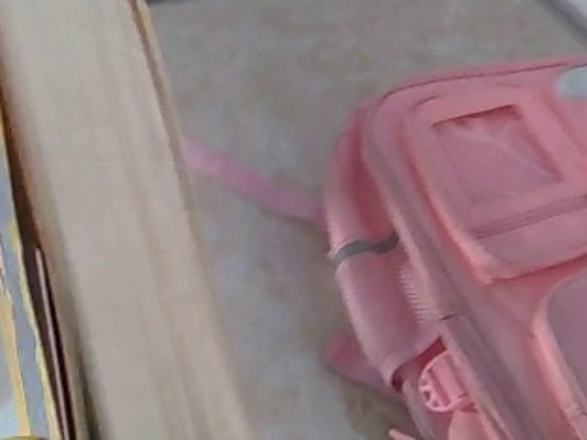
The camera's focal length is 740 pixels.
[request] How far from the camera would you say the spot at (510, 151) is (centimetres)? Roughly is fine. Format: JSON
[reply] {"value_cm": 50}
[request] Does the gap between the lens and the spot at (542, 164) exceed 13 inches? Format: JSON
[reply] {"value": true}
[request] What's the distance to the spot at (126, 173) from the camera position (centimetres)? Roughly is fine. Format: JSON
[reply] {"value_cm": 9}
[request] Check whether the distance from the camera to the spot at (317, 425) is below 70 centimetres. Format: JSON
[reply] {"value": true}
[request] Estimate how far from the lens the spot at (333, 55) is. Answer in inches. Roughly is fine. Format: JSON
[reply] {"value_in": 29}
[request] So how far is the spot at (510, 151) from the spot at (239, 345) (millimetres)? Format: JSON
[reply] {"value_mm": 229}
